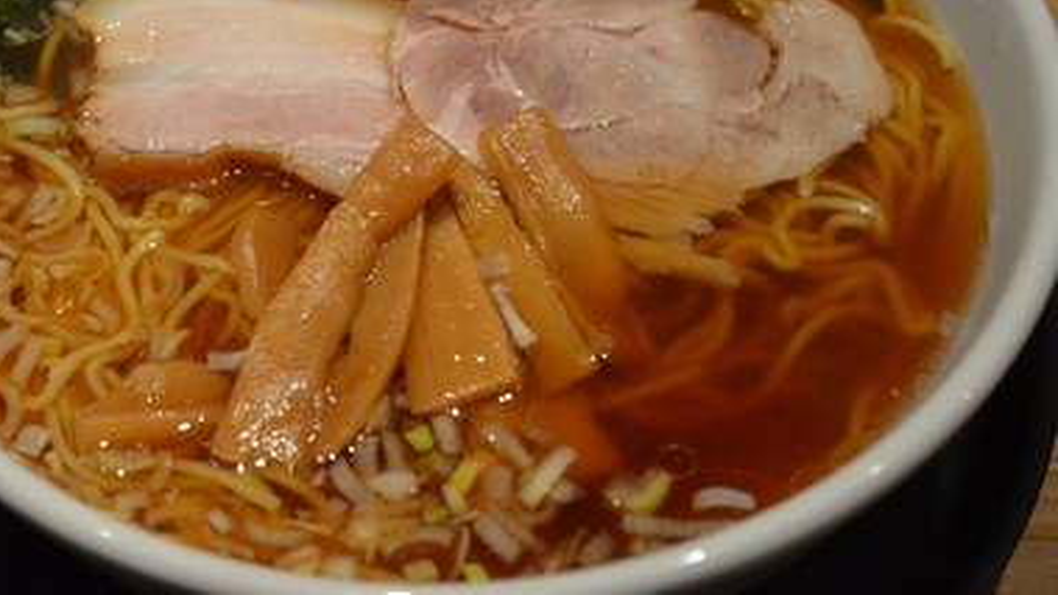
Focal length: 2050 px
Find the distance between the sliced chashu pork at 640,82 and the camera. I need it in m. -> ~0.348 metres
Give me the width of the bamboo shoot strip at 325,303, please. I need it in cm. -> ~1.1 centimetres
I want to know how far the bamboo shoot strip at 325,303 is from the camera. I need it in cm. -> ~30.6 centimetres
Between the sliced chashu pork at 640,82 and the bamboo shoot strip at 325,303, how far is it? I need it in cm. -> ~7.5 centimetres
